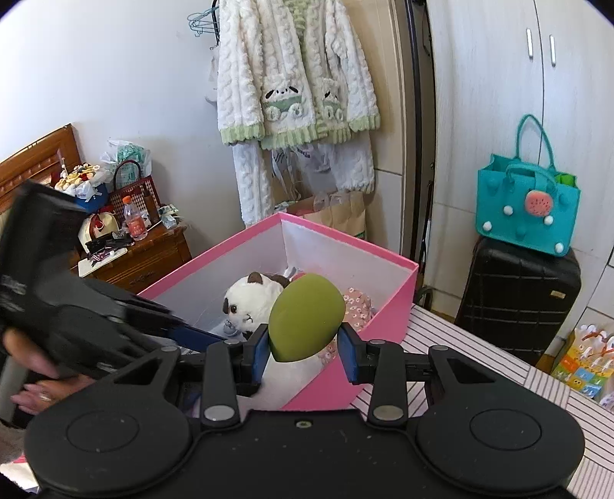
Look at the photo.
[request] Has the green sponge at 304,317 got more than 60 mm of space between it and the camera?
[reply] Yes.
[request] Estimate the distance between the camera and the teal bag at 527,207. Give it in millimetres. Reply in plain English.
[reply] Looks like 529 mm.
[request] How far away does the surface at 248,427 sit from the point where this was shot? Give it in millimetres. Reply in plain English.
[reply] Somewhere near 52 mm.
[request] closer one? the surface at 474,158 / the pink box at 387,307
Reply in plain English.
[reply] The pink box at 387,307 sits closer.
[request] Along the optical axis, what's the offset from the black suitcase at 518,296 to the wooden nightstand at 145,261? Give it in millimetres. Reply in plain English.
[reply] Something like 326 mm.
